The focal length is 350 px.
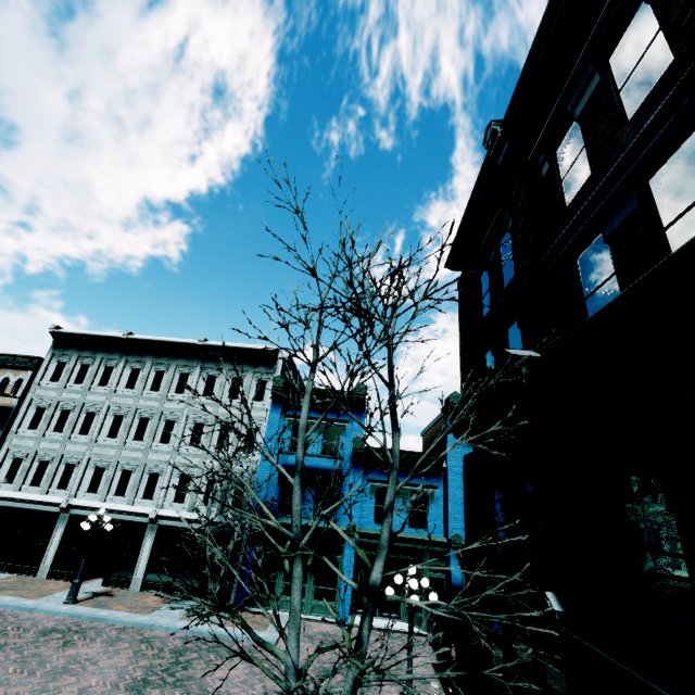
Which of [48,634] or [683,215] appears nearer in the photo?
[683,215]

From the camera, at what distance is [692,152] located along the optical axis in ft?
14.5

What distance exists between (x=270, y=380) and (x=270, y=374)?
0.43 meters

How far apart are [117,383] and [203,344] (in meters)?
5.83

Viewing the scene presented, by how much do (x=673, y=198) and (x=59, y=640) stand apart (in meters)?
20.1

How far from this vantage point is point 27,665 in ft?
33.8

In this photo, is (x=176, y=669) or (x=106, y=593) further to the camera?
(x=106, y=593)

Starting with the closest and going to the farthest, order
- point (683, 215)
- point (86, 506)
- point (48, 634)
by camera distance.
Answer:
point (683, 215) < point (48, 634) < point (86, 506)

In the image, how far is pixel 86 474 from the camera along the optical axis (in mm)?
19750

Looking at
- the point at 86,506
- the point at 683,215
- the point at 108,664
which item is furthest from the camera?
the point at 86,506

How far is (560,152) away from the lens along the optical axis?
773 centimetres

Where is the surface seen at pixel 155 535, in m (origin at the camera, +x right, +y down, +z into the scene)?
(-10.12, 9.95, 18.34)

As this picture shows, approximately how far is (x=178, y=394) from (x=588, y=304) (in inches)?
844

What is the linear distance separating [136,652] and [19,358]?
21628mm

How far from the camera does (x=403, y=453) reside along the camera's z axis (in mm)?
18781

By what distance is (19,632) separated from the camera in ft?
39.9

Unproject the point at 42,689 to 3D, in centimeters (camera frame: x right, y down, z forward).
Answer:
(-813, 911, 927)

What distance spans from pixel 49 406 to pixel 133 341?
6.12m

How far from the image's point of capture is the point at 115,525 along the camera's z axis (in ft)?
65.4

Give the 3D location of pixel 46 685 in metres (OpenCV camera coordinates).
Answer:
(-8.17, 9.17, 9.42)

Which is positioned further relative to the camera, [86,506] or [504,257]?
[86,506]

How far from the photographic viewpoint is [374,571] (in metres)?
5.54

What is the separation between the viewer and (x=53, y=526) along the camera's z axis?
736 inches
